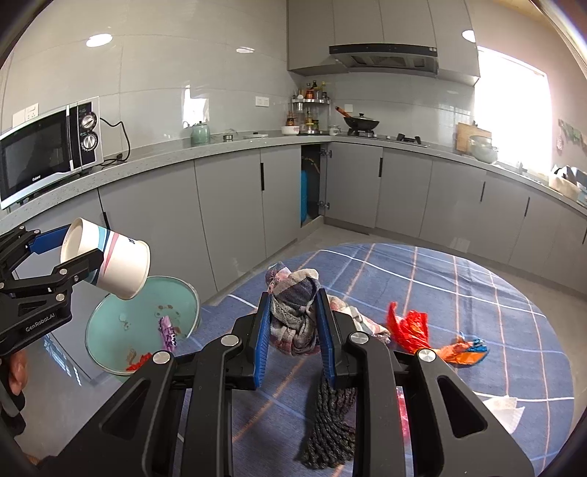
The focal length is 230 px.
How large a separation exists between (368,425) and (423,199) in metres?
1.75

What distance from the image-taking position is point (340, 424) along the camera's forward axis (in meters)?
0.15

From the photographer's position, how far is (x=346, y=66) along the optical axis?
1683 mm

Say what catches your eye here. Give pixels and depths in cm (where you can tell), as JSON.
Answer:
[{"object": "white tissue", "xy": [505, 411]}, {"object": "bundled plaid cloth", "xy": [293, 292], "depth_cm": 11.3}, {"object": "orange-and-blue wrapper", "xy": [465, 350], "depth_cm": 18.4}, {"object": "red wrapper", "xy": [411, 327], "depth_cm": 22.9}, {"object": "microwave", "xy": [47, 151]}, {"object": "bench", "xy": [459, 279], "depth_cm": 32.7}]

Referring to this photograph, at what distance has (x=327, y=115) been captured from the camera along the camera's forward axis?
2111 millimetres

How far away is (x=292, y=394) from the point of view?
0.610ft

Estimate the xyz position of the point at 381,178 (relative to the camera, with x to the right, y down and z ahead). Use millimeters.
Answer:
(696, -471, 1583)

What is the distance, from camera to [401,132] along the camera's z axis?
5.844ft

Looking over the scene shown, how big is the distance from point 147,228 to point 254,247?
2.140ft

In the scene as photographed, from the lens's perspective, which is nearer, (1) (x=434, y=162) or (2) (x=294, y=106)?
(1) (x=434, y=162)

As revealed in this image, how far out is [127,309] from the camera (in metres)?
0.35

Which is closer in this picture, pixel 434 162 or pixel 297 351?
pixel 297 351

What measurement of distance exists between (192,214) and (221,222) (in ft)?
0.56

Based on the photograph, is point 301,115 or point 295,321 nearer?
point 295,321

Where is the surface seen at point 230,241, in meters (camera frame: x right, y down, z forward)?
(-0.295, 0.004, 1.090)

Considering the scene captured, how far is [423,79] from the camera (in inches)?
55.99

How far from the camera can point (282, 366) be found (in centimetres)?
21.6

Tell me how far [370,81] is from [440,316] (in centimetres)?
228.2
